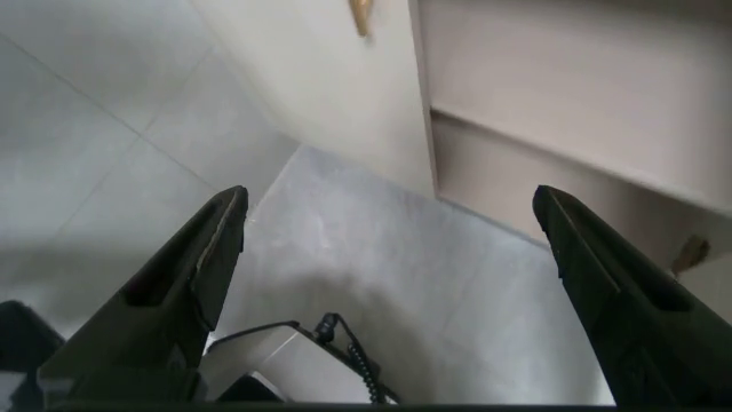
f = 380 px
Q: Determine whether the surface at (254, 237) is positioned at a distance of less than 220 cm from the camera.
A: Yes
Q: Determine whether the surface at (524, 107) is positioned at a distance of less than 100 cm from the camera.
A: Yes
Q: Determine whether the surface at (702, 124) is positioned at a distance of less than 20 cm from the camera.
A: No
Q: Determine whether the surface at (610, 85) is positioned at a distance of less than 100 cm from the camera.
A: Yes
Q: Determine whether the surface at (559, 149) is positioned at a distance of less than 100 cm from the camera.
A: Yes
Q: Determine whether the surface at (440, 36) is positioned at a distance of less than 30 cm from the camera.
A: No
